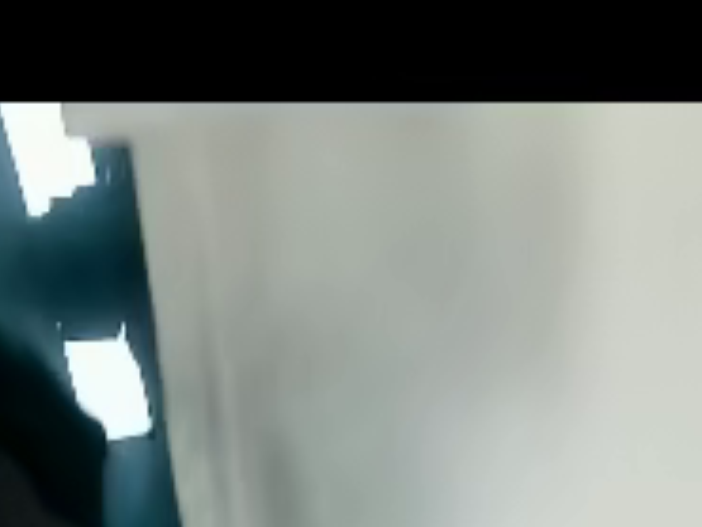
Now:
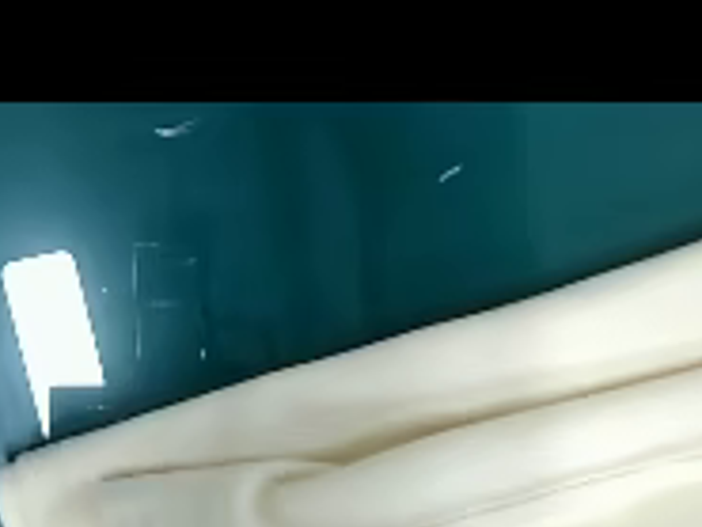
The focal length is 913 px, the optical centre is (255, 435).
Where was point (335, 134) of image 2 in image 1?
out of view
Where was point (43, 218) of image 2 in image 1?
out of view
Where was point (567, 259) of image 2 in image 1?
out of view
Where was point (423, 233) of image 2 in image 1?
out of view
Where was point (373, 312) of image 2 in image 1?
out of view
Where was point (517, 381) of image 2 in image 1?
out of view
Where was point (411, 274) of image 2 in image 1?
out of view
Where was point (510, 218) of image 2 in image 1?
out of view
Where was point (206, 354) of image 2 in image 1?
out of view
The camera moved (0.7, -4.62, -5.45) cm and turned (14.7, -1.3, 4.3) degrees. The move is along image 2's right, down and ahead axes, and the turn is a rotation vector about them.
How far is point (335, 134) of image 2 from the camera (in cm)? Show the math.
In image 1: out of view, so can't triangulate
Depth by eye ≈ 26.4 cm
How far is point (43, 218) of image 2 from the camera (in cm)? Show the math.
In image 1: out of view, so can't triangulate
Depth by eye ≈ 26.6 cm
